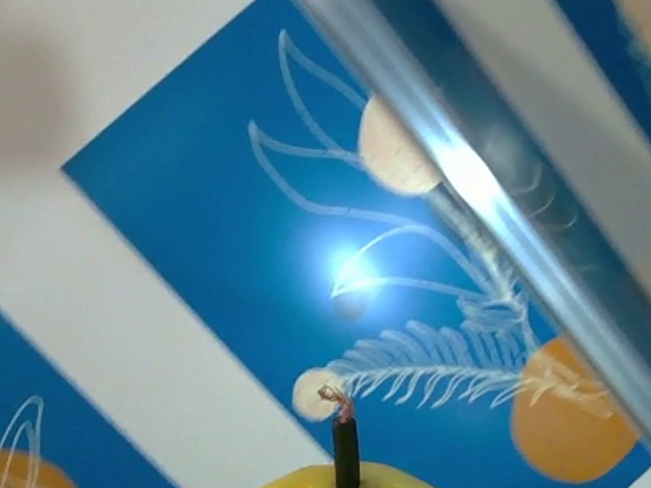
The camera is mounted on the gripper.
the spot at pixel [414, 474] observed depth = 61.4 centimetres
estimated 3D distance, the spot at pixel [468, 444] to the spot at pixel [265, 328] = 23.8 centimetres
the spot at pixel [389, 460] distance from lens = 60.9 centimetres
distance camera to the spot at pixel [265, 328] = 58.3 centimetres
